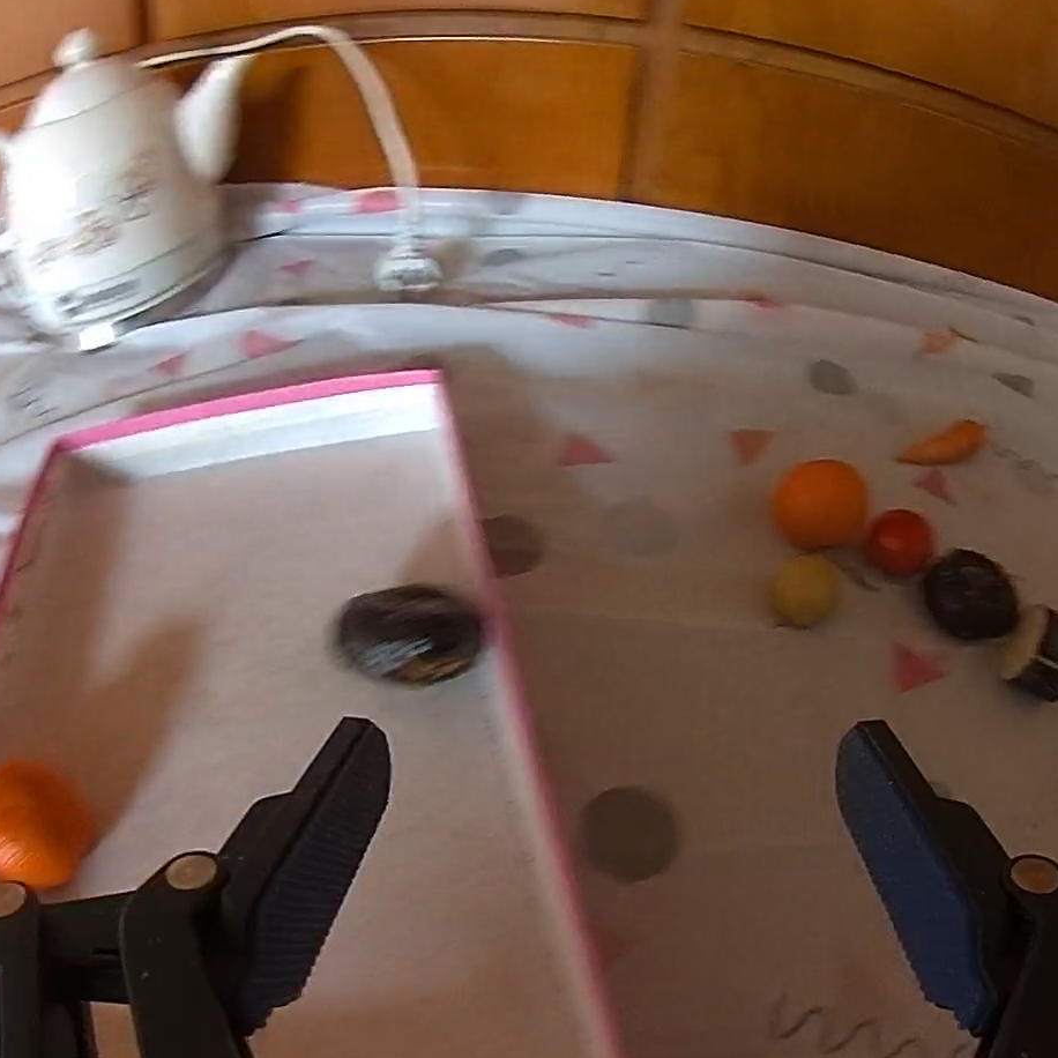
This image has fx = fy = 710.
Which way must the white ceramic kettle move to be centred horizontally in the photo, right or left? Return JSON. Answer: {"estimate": "right"}
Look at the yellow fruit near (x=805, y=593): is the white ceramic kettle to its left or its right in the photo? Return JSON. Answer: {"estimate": "left"}
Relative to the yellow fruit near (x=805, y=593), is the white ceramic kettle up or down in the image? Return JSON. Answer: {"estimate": "up"}
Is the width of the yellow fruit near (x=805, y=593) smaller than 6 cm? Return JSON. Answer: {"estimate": true}
